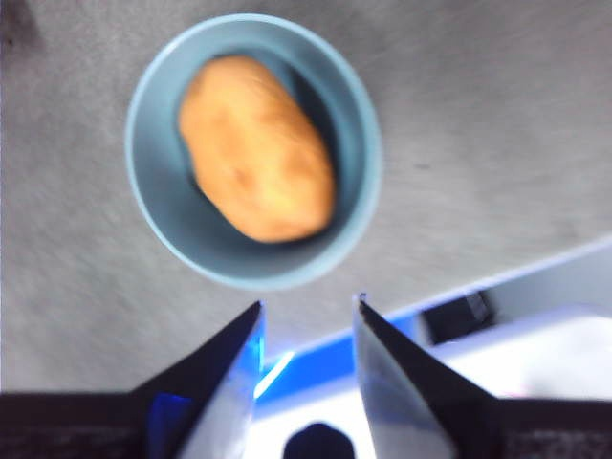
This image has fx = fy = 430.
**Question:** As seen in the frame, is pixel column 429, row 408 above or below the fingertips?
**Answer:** Below.

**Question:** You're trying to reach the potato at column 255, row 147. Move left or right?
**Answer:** Left.

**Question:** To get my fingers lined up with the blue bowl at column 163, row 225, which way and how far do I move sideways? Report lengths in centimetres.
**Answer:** 8.0 cm left.

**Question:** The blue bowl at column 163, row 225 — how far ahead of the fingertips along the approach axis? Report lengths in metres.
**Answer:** 0.099 m.

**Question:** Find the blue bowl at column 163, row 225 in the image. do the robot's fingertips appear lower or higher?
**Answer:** Lower.

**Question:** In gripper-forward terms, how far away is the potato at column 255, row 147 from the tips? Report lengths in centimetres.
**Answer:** 8.8 cm.

